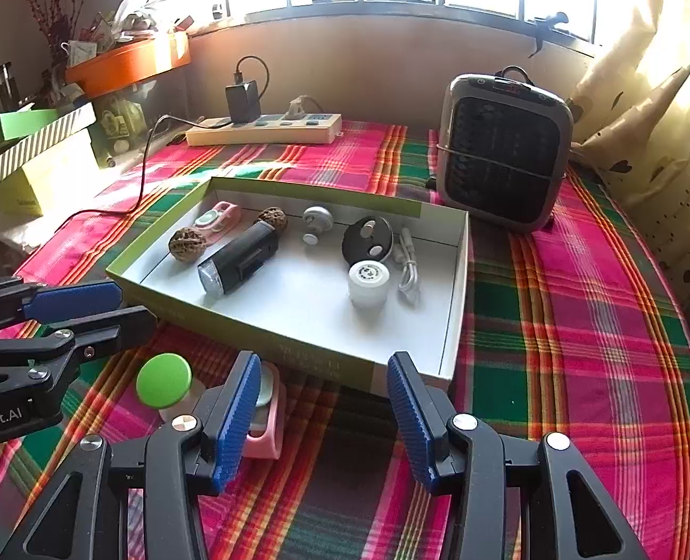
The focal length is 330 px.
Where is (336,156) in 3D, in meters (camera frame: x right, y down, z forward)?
(-0.010, -0.158, 0.401)

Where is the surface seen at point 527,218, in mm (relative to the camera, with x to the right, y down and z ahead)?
(163, -54, 255)

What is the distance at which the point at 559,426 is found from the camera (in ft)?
0.491

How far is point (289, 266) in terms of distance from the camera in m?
0.248

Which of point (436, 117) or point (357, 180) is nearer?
point (357, 180)

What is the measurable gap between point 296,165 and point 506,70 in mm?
268

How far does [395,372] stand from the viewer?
110mm

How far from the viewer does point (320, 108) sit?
512 mm

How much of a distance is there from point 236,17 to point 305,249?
574mm

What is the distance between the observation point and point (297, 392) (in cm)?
17.5

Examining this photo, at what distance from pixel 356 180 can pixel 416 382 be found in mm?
292

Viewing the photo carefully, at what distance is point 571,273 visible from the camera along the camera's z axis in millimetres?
243

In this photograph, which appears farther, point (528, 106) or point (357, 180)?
point (357, 180)

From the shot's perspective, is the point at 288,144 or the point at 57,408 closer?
the point at 57,408

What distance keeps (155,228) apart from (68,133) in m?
0.367

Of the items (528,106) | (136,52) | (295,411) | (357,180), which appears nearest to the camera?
(295,411)

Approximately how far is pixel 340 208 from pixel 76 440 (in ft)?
0.883

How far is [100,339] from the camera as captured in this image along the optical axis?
0.102m

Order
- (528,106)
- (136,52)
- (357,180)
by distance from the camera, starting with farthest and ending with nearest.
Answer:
(136,52) → (357,180) → (528,106)

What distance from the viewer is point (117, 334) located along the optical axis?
0.362 ft

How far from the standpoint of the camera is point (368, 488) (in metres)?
0.137

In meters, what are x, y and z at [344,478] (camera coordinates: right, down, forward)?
(0.001, 0.098, 0.141)

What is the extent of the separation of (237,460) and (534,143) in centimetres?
28.1
